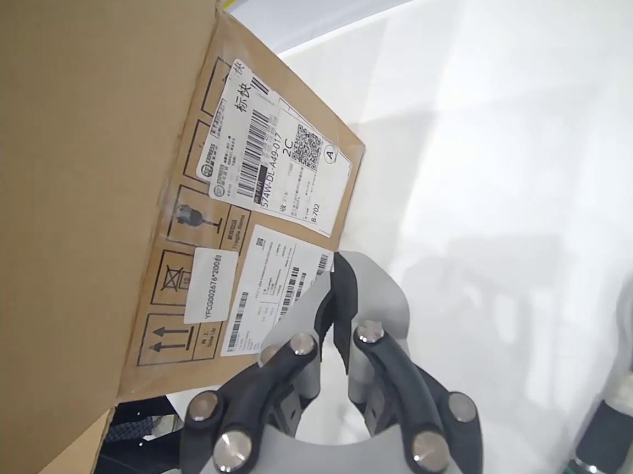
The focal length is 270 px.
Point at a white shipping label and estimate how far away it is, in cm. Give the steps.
Location: (209, 295)
Endpoints: (204, 321), (216, 249)
Apparent size = √((216 − 204)² + (321 − 249)²) = 73 px
Real size ≈ 5.0 cm
Distance = focal length × real size ÷ apparent size = 270 × 5.0 ÷ 73 = 18.5 cm
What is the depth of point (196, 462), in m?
0.06
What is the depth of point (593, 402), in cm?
13.9
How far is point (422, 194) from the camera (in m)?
0.22
